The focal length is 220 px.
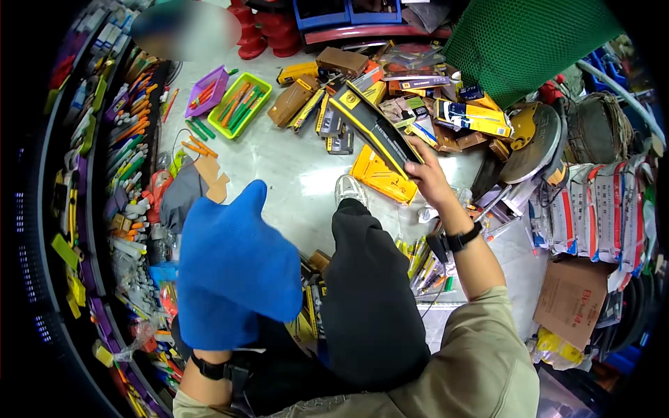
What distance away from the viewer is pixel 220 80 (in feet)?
2.368

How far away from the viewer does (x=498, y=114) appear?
0.598 m

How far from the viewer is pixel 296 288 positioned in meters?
0.300

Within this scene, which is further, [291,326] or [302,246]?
[302,246]

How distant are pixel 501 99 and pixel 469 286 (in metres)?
0.671

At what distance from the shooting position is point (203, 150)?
0.816 meters

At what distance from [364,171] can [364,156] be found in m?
0.053

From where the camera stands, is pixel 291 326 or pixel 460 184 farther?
pixel 460 184

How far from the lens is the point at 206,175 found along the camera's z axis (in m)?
0.802

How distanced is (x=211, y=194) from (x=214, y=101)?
1.350ft

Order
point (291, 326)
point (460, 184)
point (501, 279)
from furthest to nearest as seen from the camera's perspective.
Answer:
point (460, 184) > point (291, 326) > point (501, 279)

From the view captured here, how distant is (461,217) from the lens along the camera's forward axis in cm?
35.9

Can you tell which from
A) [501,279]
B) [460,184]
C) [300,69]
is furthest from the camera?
[460,184]

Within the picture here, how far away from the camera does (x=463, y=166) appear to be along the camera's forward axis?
83.2 cm

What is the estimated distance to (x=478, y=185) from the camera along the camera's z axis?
0.746 m

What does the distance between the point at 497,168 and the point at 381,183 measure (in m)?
0.491

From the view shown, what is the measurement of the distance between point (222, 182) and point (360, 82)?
68.9 cm

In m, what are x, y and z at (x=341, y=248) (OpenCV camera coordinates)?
(-0.009, 0.088, 0.440)

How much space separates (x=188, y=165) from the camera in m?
0.797

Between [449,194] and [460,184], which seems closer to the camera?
[449,194]

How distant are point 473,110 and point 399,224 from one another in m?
0.508

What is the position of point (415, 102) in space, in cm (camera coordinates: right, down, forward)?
(25.5, -38.1, 69.8)

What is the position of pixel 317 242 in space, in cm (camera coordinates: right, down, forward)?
(-10.6, 13.5, 78.4)
